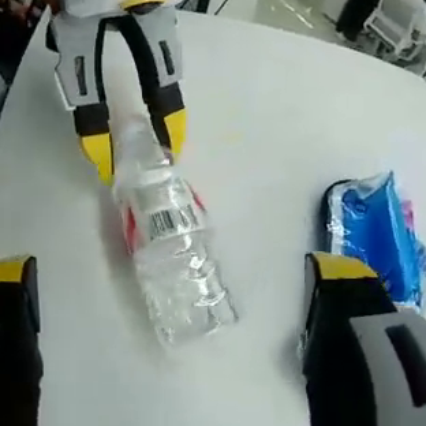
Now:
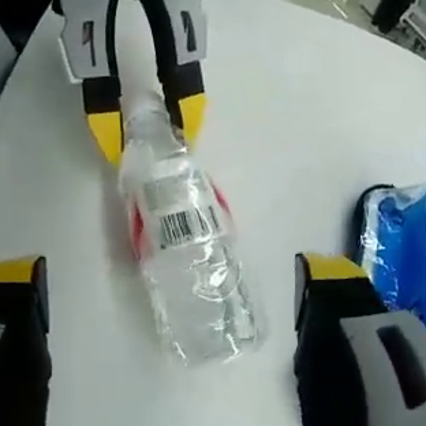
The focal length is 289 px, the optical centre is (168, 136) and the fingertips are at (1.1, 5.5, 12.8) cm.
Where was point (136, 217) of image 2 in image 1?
[129, 218]
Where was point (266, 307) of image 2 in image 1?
[243, 287]
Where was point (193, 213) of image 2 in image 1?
[175, 211]
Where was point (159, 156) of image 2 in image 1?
[145, 167]
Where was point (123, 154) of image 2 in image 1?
[115, 171]
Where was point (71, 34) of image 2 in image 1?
[65, 68]
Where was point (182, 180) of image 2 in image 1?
[165, 186]
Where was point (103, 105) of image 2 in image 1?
[94, 128]
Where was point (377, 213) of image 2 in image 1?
[341, 204]
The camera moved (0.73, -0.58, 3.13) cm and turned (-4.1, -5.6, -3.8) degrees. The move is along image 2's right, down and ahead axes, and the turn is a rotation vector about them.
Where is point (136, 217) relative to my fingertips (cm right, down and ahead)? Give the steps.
In image 1: (129, 218)
Lens distortion: small
Without the rotation = (129, 218) rotated by (4.1, 5.6, 3.8) degrees = (153, 194)
Shift in y = 194 − 217 = -23 px
Pixels from centre = 194 − 136 = 58 px
Depth = (focal length × move down − pixels from centre × move ahead) / shift = (289 × (-0.58) − 58 × 3.13) / (-23) = (-167.62 − 181.54) / (-23) = -349.16 / (-23) = 15.2 cm
Right of the camera = (x − centre x) × depth / focal length = (136 − 168) × 15.2 / 289 = -1.7 cm
Down from the camera = (y − centre y) × depth / focal length = (217 − 136) × 15.2 / 289 = 4.3 cm
From the fingertips = (right, down, depth) − fingertips = (-1.7, 4.3, 15.2) − (1.1, 5.5, 12.8) = (-2.8, -1.2, 2.4) cm
Is that point where the fingertips would close? no
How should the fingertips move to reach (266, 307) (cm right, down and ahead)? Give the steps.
In image 1: (243, 287)
Lens distortion: too large to triangulate
Estimated depth ≈ 16.2 cm
Right of the camera ≈ 6.6 cm
Down from the camera ≈ 11.6 cm
From the fingertips = (right, down, depth) − fingertips = (6.6, 11.6, 16.2) − (1.1, 5.5, 12.8) = (5.5, 6.1, 3.4) cm
Is that point where the fingertips would close? no
